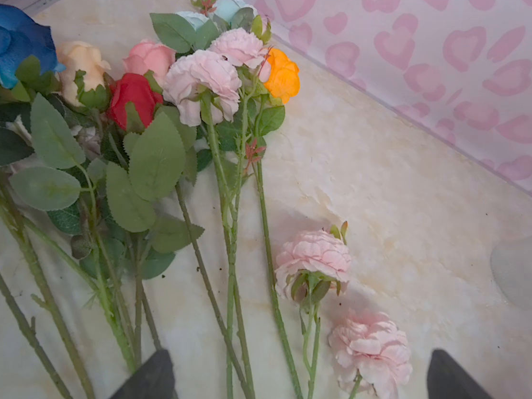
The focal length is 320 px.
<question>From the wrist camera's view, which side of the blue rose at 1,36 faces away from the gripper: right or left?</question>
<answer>left</answer>
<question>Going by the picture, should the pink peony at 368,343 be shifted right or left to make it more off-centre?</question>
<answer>right</answer>
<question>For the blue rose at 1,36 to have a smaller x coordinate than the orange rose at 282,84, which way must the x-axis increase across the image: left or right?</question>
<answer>right</answer>
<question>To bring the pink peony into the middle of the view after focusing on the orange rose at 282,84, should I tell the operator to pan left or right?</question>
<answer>right</answer>
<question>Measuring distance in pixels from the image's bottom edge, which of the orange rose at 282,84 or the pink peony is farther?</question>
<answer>the orange rose</answer>
